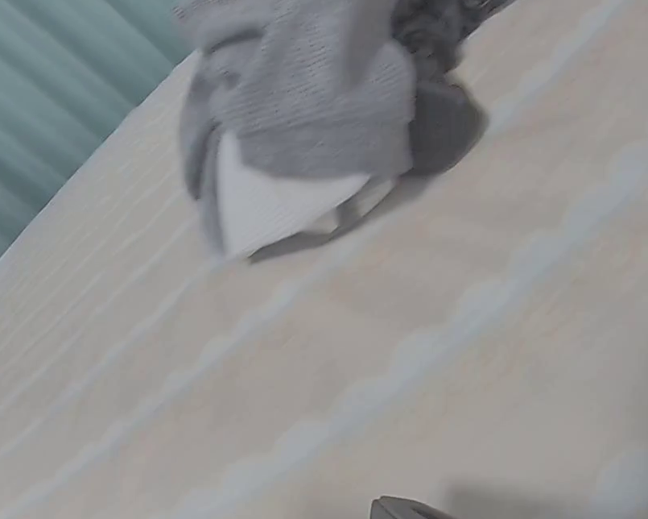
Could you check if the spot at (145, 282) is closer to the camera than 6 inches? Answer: no
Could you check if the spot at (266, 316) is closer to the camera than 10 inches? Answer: yes
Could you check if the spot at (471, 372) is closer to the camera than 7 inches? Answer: yes
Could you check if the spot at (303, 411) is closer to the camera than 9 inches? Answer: yes
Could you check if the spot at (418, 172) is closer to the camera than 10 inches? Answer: yes
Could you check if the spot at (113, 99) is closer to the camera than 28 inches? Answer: no
